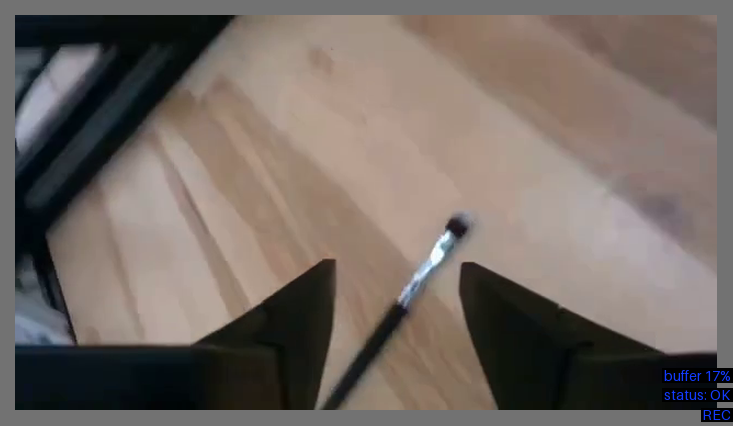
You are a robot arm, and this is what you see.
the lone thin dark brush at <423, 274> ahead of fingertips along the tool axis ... 6 cm.
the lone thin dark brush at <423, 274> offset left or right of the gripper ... 2 cm right.
